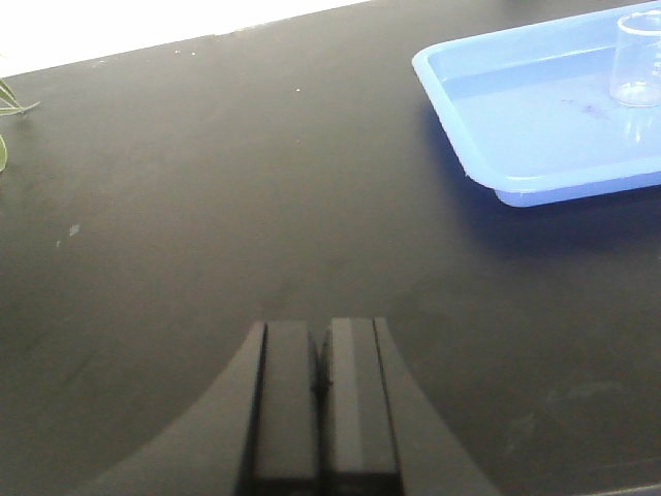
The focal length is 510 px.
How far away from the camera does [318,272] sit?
0.32 meters

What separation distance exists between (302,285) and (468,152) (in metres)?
0.14

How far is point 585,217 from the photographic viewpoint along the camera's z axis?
308mm

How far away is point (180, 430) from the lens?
0.246 ft

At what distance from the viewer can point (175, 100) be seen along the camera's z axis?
0.60 meters

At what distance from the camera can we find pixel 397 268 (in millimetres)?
308

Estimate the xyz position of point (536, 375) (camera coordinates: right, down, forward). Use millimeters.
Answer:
(100, 69, 236)

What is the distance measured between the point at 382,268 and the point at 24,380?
21.9 cm

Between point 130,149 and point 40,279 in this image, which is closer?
point 40,279

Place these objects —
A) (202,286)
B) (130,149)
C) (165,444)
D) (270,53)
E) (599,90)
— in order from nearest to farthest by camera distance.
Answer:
(165,444), (202,286), (599,90), (130,149), (270,53)

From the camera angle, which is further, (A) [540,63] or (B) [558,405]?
(A) [540,63]

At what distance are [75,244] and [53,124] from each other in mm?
286

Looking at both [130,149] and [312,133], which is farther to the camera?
[130,149]

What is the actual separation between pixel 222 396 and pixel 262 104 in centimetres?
48.8

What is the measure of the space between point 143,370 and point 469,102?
0.34 metres

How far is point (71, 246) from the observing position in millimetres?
400

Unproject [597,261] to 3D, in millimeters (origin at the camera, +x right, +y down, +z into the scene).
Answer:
(152, 20, 280)

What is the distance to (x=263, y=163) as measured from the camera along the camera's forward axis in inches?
17.47

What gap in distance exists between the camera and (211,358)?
283 millimetres

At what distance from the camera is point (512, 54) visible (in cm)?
48.2

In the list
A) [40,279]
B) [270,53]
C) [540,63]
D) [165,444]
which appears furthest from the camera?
[270,53]

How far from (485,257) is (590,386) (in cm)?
9.2

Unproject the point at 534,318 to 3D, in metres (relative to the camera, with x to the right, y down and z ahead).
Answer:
(0.109, 0.048, 0.260)
